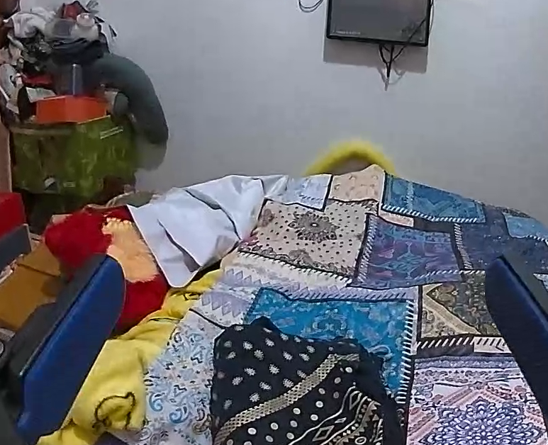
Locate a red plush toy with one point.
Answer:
(107,245)

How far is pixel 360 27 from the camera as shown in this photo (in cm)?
152.0

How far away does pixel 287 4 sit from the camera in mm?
1608

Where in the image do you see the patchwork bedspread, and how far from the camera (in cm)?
[474,422], 44.0 cm

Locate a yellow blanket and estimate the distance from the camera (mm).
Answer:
[113,387], 420 mm

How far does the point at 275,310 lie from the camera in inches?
27.52

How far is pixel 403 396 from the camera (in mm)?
523

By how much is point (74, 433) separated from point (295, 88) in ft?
5.173

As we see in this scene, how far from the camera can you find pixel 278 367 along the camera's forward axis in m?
0.490

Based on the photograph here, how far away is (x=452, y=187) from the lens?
5.687 feet

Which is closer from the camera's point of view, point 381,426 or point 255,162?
point 381,426

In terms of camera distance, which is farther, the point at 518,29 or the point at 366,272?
the point at 518,29

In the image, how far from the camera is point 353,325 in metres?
0.664

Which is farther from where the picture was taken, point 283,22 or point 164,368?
point 283,22

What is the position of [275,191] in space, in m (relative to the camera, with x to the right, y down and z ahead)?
(0.004, -0.076, 1.076)

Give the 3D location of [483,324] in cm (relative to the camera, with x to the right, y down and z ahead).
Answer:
(31.1, 16.9, 59.8)

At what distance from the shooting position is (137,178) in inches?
80.70

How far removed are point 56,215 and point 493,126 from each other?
6.162ft

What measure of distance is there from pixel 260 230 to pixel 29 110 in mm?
1196

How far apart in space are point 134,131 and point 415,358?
165.8cm

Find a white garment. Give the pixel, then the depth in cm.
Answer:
(205, 224), 92.2 cm
